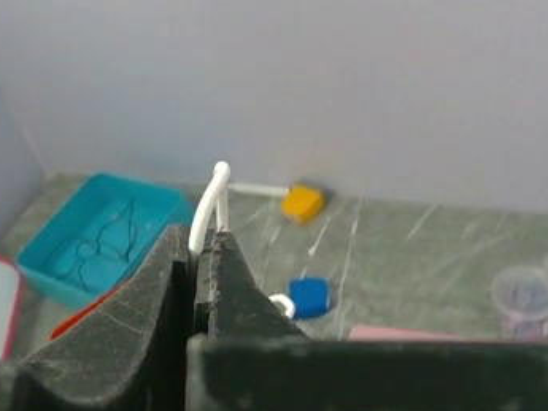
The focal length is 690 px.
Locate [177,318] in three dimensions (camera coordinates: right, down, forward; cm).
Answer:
(-1.4, 1.6, 9.9)

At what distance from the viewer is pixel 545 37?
24.45 inches

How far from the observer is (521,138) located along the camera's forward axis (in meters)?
0.71

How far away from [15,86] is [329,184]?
502mm

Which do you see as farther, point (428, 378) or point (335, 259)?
point (335, 259)

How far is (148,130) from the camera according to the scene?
3.127 feet

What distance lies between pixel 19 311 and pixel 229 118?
380 mm

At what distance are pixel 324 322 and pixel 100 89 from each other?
1.455ft

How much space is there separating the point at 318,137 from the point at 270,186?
0.430 ft

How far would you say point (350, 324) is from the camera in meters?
0.75

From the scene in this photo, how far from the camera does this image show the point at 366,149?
31.99 inches

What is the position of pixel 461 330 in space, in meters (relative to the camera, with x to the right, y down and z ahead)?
(0.184, 0.123, 0.703)

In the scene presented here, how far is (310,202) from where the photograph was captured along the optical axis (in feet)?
2.84

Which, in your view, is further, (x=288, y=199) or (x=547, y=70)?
(x=288, y=199)

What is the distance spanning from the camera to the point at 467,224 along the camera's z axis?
0.79m

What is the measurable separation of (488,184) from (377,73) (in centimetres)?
18.0

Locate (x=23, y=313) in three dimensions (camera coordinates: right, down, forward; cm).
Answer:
(-33.3, 14.3, 90.2)

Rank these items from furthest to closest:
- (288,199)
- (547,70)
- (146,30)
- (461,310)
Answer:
(288,199), (146,30), (461,310), (547,70)

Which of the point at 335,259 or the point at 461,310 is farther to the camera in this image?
the point at 335,259

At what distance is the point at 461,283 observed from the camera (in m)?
0.74

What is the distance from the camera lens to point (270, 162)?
89.6cm

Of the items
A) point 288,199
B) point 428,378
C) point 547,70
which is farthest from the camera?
point 288,199

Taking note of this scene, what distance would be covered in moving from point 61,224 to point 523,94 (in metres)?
0.62
